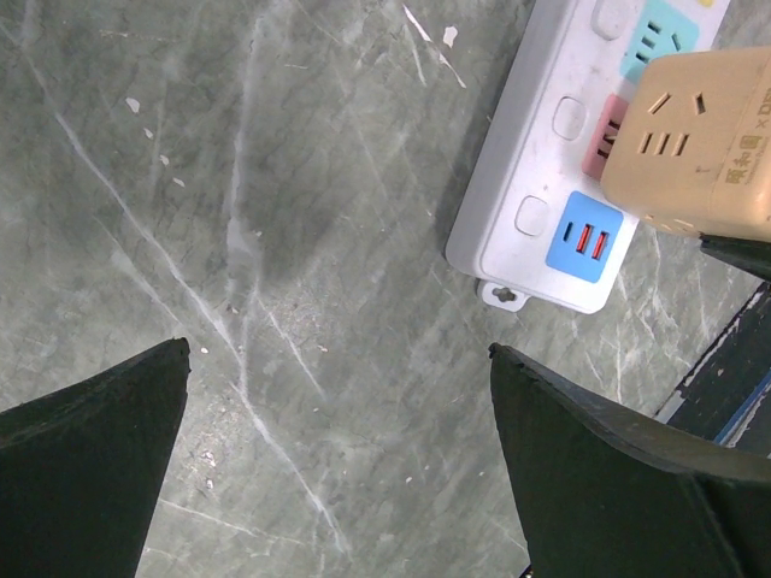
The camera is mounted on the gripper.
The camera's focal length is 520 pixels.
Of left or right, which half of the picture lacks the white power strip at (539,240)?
left
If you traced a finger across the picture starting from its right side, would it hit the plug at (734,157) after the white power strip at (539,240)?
no
